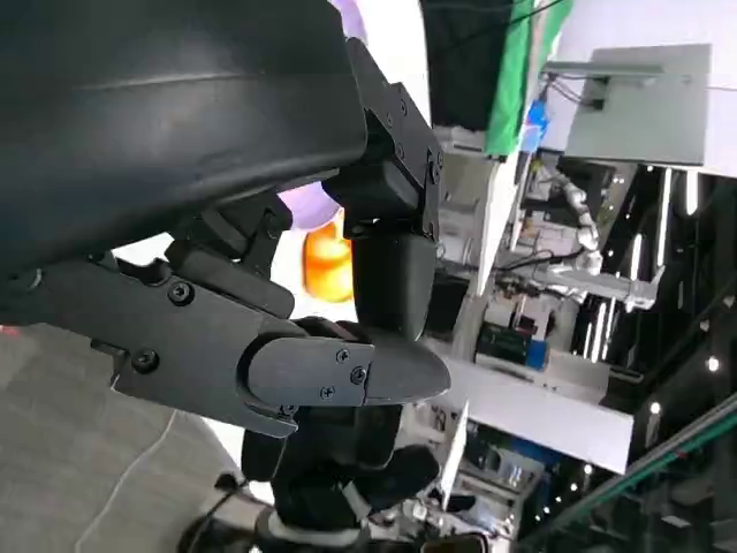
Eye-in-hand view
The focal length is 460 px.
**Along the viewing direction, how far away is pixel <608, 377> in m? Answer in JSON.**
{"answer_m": 4.80}

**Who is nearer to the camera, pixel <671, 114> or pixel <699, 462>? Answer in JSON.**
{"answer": "pixel <671, 114>"}

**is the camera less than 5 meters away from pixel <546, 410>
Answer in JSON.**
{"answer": true}

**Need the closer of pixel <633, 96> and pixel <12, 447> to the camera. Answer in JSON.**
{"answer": "pixel <12, 447>"}

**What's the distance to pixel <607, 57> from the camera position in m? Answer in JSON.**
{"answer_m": 1.49}

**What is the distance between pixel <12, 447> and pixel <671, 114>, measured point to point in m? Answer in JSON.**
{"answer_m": 1.90}

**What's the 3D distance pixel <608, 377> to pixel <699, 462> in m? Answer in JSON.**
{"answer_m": 1.46}

